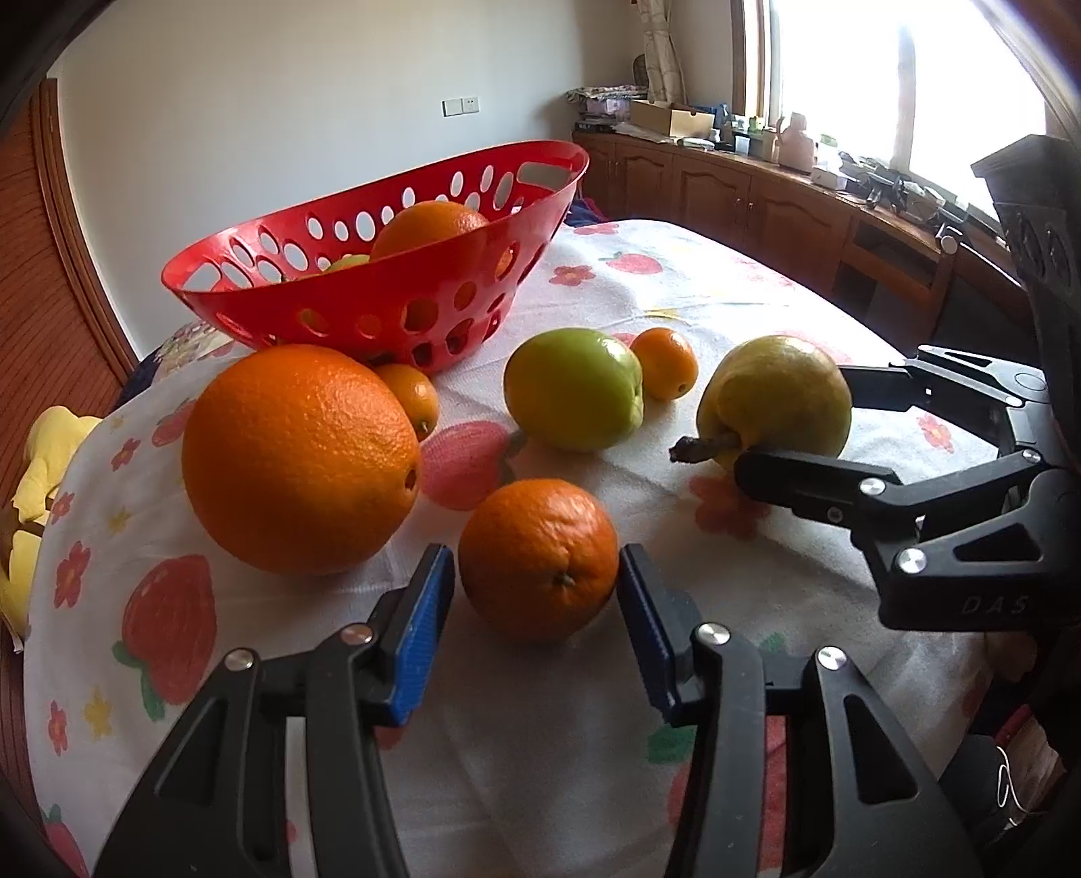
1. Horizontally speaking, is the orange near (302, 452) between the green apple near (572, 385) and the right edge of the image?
No
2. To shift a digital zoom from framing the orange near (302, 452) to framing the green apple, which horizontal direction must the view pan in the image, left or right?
Right
